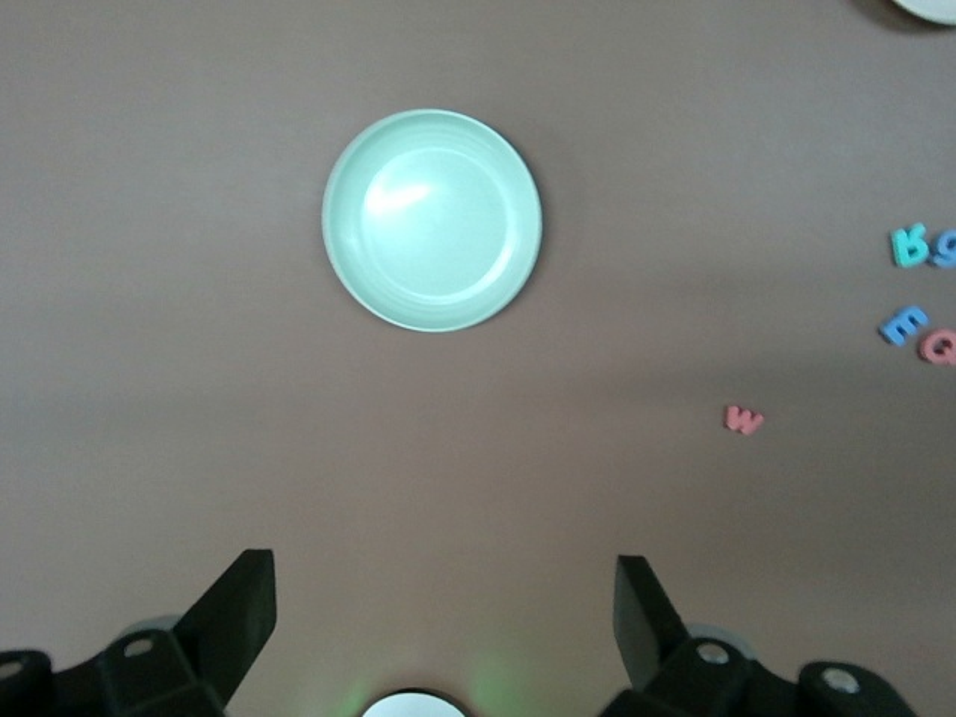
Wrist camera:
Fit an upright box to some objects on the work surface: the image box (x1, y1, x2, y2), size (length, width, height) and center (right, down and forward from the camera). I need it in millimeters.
- mint green plate: [323, 109, 542, 332], [198, 196, 22], [-43, -126, 549] mm

